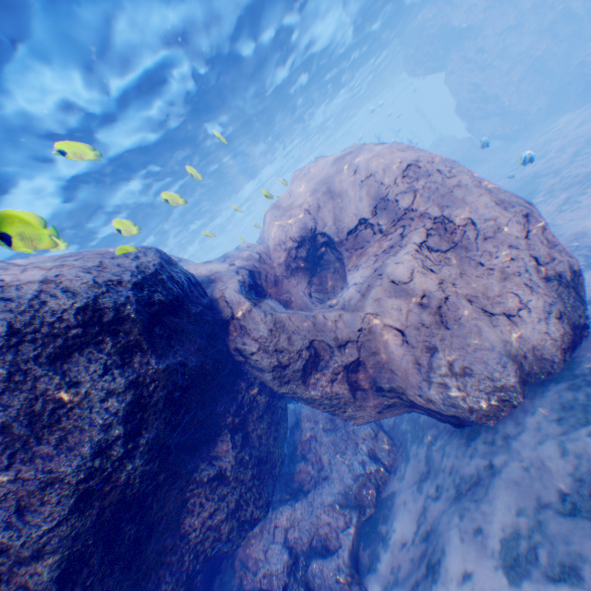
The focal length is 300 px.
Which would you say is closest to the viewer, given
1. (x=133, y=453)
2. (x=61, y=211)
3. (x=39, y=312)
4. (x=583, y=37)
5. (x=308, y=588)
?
(x=39, y=312)

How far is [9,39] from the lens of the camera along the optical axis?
6445mm

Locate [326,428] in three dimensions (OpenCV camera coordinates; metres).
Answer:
(0.78, 3.35, 7.42)

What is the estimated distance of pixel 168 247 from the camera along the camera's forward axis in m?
30.6

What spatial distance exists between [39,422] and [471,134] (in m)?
32.3

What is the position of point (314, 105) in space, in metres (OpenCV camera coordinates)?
(1.59, -15.90, 24.77)

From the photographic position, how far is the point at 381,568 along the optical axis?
4.78 metres

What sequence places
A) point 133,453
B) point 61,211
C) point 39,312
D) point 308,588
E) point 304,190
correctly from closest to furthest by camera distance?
1. point 39,312
2. point 133,453
3. point 308,588
4. point 304,190
5. point 61,211

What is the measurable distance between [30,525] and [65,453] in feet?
2.06

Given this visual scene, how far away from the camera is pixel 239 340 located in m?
5.36

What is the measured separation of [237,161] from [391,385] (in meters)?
22.4

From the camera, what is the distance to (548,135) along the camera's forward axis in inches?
770

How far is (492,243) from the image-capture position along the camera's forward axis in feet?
16.6

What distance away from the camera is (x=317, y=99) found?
23.9 meters

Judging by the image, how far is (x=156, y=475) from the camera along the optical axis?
377cm

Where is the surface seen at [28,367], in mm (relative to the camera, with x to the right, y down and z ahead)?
(-2670, 724, 2951)

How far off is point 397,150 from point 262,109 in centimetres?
1529

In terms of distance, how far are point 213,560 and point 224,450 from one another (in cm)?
225

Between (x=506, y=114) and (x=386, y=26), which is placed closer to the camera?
(x=386, y=26)

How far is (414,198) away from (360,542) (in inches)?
269

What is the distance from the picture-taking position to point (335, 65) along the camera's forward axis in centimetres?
2055

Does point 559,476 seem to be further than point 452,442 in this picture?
No

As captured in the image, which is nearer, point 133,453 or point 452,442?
point 133,453
